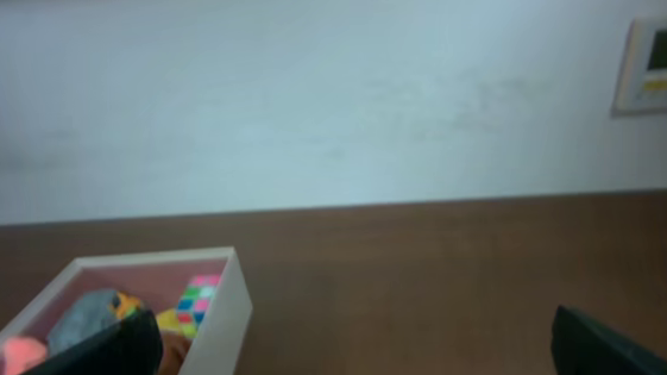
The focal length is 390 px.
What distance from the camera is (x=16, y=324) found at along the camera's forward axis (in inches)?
14.72

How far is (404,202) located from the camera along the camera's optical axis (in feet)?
2.147

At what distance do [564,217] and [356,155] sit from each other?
331mm

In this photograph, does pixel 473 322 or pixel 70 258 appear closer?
pixel 473 322

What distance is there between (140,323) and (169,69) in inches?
23.05

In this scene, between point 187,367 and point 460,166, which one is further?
point 460,166

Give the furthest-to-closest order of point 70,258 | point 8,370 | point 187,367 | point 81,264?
1. point 70,258
2. point 81,264
3. point 8,370
4. point 187,367

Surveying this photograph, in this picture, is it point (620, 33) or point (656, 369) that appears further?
point (620, 33)

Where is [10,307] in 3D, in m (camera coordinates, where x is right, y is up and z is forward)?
(-0.439, -0.163, 0.534)

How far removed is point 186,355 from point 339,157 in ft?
1.262

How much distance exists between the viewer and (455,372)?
1.202 feet

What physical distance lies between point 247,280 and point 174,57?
348 mm

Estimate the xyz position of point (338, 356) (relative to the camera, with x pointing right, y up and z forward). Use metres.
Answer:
(0.005, -0.176, 0.400)

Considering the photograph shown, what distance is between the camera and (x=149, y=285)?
1.507 feet

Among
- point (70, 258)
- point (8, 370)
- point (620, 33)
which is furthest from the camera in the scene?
point (70, 258)

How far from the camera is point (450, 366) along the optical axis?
37.4 cm

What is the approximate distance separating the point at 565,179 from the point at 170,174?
2.168ft

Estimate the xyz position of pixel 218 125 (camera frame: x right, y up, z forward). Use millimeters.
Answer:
(-185, 100, 629)

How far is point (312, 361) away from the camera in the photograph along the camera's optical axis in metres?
0.398

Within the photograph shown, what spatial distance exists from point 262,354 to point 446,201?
1.259 feet

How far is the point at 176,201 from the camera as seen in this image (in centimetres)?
70.4

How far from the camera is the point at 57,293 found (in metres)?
0.416

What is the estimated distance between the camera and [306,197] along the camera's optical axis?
672 millimetres
